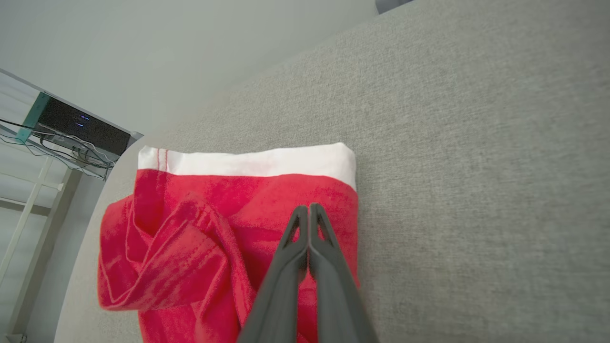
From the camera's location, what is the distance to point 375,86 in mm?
179

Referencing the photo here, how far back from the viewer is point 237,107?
29.3cm

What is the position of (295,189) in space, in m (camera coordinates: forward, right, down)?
(0.135, -0.005, 0.000)

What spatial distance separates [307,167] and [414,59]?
118mm

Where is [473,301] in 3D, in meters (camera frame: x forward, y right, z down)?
(0.102, 0.075, 0.049)

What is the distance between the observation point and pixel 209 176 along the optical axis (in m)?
0.166

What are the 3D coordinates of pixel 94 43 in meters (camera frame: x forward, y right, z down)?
(0.555, -0.518, -0.365)

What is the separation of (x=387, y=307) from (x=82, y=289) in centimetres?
48.9

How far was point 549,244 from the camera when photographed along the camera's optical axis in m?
0.094

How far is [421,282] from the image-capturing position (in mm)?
115

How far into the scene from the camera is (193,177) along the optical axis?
0.554ft

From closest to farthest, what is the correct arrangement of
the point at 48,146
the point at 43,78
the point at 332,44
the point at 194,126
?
the point at 332,44 < the point at 194,126 < the point at 43,78 < the point at 48,146

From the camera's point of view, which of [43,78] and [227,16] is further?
[43,78]

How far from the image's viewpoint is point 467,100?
0.446 feet

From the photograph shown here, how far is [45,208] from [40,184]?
0.172 meters

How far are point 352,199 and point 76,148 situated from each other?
1.693m

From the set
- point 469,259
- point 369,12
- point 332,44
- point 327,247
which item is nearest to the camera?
point 327,247

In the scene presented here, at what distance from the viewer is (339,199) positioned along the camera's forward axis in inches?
5.00

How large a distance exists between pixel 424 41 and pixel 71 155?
173.0 cm

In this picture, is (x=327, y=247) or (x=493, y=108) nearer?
(x=327, y=247)

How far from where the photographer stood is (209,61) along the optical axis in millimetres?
586

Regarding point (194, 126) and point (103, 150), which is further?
point (103, 150)

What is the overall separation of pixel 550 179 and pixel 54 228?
2.420 m
